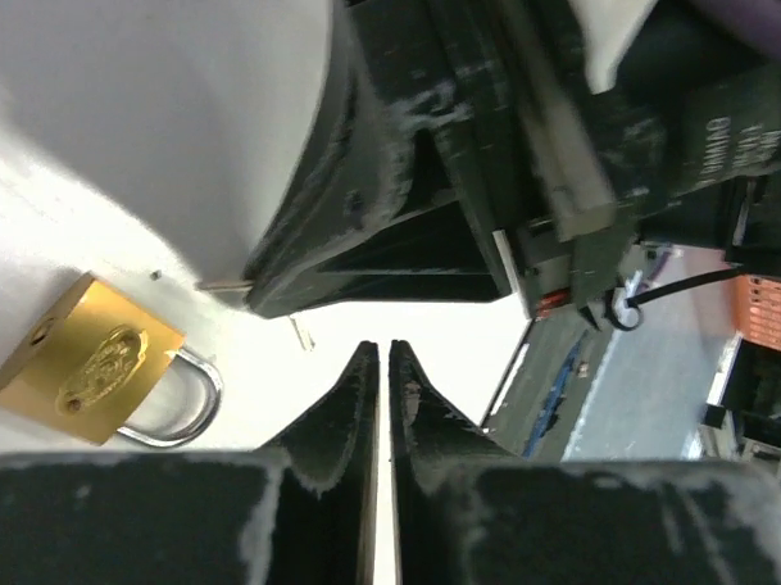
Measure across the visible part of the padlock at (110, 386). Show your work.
Actual size ≈ 3.6 cm
Opposite edges: (78, 437), (156, 316)
Size in pixels = √((156 - 78)² + (437 - 316)²) = 144 px
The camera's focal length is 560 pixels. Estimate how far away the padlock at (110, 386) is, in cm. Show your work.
Distance = focal length × actual size / size in pixels = 560 × 3.6 / 144 = 14.0 cm
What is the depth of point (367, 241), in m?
0.143
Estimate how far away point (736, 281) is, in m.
0.720
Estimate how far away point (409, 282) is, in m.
0.162
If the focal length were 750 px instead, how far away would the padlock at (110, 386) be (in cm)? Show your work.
Distance = focal length × actual size / size in pixels = 750 × 3.6 / 144 = 18.8 cm
